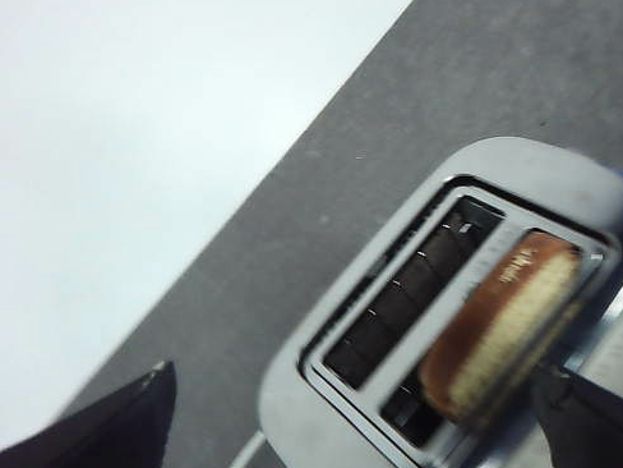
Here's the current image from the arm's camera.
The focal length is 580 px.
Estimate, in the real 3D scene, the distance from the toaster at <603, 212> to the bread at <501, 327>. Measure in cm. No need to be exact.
10 cm
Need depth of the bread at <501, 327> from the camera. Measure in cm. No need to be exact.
27 cm
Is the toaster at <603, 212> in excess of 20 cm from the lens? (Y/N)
Y
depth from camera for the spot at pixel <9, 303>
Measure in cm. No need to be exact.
62 cm
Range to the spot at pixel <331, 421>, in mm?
327 mm
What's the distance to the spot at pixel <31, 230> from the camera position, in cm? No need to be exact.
61 cm
